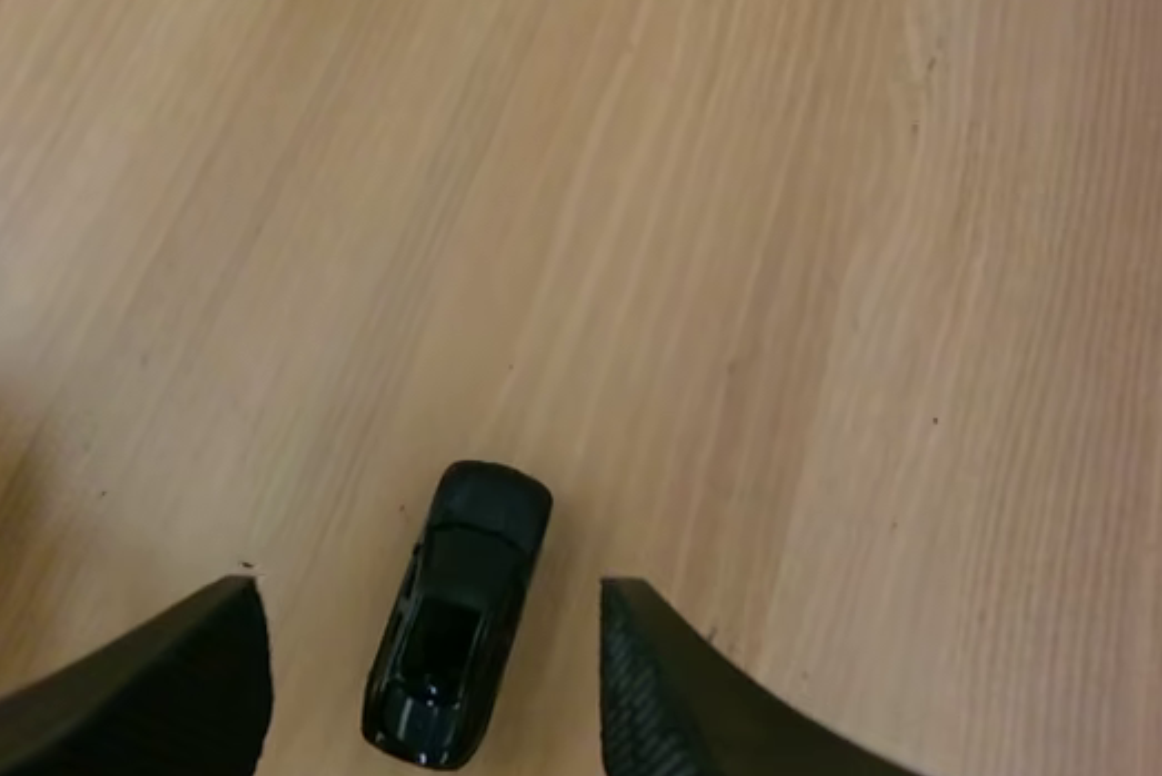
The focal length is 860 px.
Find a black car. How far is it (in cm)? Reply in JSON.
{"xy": [432, 683], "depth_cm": 18.0}
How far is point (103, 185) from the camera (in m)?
0.24
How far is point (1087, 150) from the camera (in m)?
0.24
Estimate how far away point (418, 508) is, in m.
0.21
